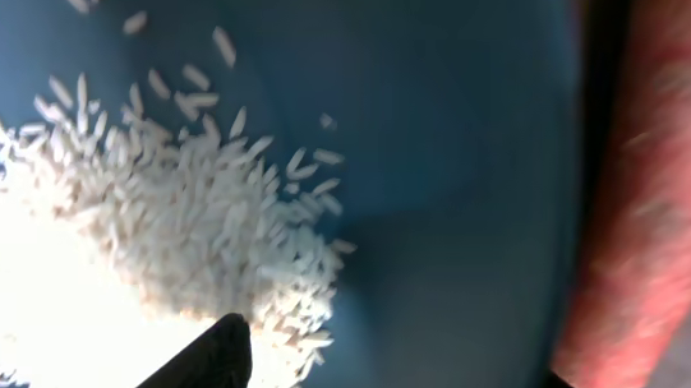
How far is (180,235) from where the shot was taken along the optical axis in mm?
96

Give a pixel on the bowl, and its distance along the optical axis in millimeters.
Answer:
(446, 149), 84 millimeters

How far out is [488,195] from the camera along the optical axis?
8.7 cm

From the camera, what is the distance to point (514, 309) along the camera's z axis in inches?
3.63

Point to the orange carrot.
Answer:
[662, 213]

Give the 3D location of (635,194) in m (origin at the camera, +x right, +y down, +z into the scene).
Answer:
(0.054, 0.000, 0.076)

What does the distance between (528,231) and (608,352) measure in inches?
1.17

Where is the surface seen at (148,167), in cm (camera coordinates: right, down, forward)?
(-4.5, -0.6, 9.4)

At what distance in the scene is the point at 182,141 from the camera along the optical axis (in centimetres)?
9.2

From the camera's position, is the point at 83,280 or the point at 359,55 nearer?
the point at 359,55

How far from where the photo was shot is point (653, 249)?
7.6cm

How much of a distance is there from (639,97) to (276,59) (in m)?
0.068

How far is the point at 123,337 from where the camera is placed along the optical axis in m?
0.111

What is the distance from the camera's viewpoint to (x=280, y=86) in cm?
8.5

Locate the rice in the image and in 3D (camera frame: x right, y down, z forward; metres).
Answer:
[102, 276], at (-0.060, 0.020, 0.103)

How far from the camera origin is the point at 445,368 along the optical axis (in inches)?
3.92

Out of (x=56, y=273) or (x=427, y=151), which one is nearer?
(x=427, y=151)

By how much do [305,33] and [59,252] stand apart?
0.267 feet

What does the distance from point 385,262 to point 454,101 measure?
3.8cm
